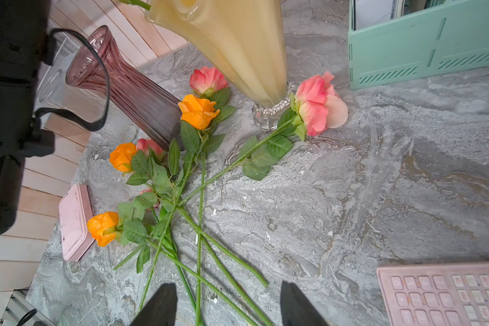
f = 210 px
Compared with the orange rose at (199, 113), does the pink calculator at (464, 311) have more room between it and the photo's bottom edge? no
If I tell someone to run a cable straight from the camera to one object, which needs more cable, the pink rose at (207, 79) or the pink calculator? the pink rose
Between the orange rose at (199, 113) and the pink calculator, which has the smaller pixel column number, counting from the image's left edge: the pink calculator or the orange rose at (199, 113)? the orange rose
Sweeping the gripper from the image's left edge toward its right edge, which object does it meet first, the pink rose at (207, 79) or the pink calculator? the pink rose
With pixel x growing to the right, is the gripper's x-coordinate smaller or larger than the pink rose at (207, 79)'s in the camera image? larger
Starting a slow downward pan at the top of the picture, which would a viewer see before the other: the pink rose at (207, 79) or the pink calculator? the pink rose
